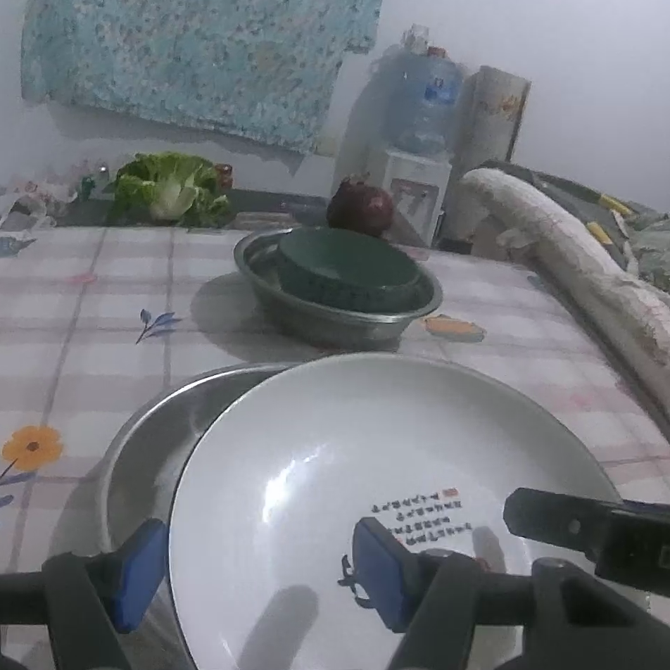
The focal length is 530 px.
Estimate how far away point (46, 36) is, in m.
1.543
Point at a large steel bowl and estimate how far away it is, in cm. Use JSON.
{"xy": [152, 447], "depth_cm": 24.4}
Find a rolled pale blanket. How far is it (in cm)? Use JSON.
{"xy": [645, 348], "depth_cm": 44.5}
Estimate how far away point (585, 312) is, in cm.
54.7
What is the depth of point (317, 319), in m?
0.361
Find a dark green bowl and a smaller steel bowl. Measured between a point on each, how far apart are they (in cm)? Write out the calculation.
Dark green bowl: at (349, 264), depth ≈ 39.4 cm
Smaller steel bowl: at (328, 324), depth ≈ 36.3 cm
Difference in the image plane ≈ 5.7 cm
Depth difference = 39.4 − 36.3 = 3.1 cm
Total distance = √(difference in the image plane² + depth difference²) = √(5.7² + 3.1²) = 6.5 cm
